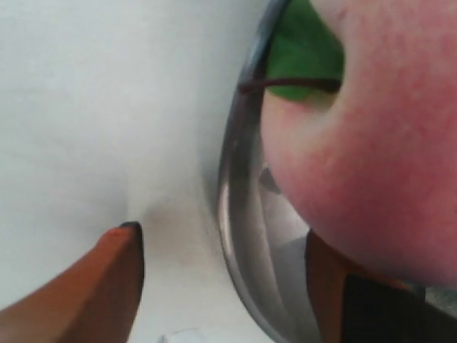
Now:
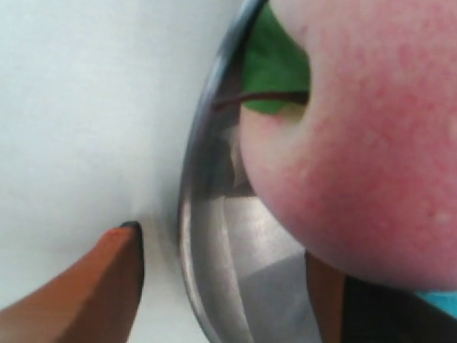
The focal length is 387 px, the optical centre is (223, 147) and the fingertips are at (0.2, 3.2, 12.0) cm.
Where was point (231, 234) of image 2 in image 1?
[264, 208]
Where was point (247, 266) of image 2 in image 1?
[277, 235]
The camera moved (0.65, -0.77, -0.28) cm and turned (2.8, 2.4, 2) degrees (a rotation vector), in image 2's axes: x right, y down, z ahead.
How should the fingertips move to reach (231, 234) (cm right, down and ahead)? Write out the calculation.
Same point in image 1: (264, 208)
Lens distortion: small
Corrected for the turn = (264, 208) rotated by (-2.8, -2.4, -2) degrees = (250, 226)
Shift in x = 250 - 231 = 19 px
Pixels from centre = 250 - 223 = 27 px
Depth = (focal length * move right - pixels from centre * move ahead) / shift = (387 * 0.65 - 27 * (-0.28)) / 19 = (251.55 - (-7.56)) / 19 = 259.11 / 19 = 13.6 cm
Right of the camera = (x - centre x) * depth / focal length = (231 - 223) * 13.6 / 387 = 0.3 cm
Down from the camera = (y - centre y) * depth / focal length = (234 - 147) * 13.6 / 387 = 3.1 cm
Offset = (right, down, depth) - fingertips = (0.3, 3.1, 13.6) - (0.2, 3.2, 12.0) = (0.1, -0.1, 1.6) cm
Between the fingers? no
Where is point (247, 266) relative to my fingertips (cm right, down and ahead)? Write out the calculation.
Same point in image 1: (277, 235)
Lens distortion: small
Corrected for the turn = (277, 235) rotated by (-2.8, -2.4, -2) degrees = (265, 253)
Shift in x = 265 - 247 = 18 px
Pixels from centre = 265 - 223 = 42 px
Depth = (focal length * move right - pixels from centre * move ahead) / shift = (387 * 0.65 - 42 * (-0.28)) / 18 = (251.55 - (-11.76)) / 18 = 263.31 / 18 = 14.6 cm
Right of the camera = (x - centre x) * depth / focal length = (247 - 223) * 14.6 / 387 = 0.9 cm
Down from the camera = (y - centre y) * depth / focal length = (266 - 147) * 14.6 / 387 = 4.5 cm
Offset = (right, down, depth) - fingertips = (0.9, 4.5, 14.6) - (0.2, 3.2, 12.0) = (0.7, 1.3, 2.6) cm
Between the fingers? no
